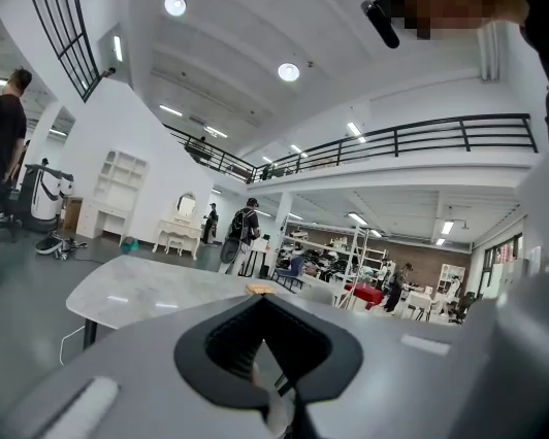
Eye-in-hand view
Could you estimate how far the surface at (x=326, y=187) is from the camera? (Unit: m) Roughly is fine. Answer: about 3.4 m
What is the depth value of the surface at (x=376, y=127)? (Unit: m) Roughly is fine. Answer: about 4.9 m
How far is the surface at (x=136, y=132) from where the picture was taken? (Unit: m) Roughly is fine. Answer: about 2.6 m
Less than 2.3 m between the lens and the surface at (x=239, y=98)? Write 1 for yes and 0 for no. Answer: 0
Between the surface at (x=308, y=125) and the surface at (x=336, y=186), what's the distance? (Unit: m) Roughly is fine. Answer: about 3.7 m
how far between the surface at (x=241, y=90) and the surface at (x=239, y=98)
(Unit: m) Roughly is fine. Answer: about 0.4 m
